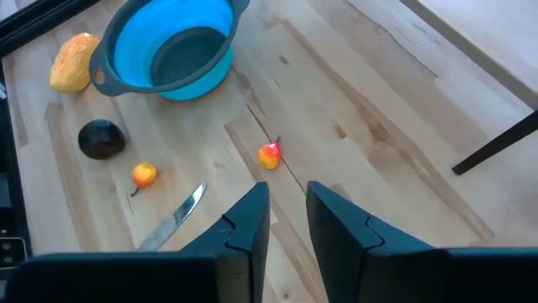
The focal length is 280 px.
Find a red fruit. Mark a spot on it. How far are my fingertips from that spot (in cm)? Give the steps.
Where the fingertips would meet: pixel (294, 197), depth ~ 10.9 cm
Red fruit: pixel (267, 156), depth ~ 33.9 cm
Forward = object depth - fingertip depth = 33.9 - 10.9 = 23.0 cm
Right of the fingertips ~ -1.1 cm
Down from the fingertips ~ -1.2 cm
Straight-line distance = sqrt(forward**2 + right**2 + down**2) = sqrt(23.0**2 + (-1.1)**2 + (-1.2)**2) = 23.1 cm
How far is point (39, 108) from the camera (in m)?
0.477
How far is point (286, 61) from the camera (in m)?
0.413
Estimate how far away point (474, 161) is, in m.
0.311
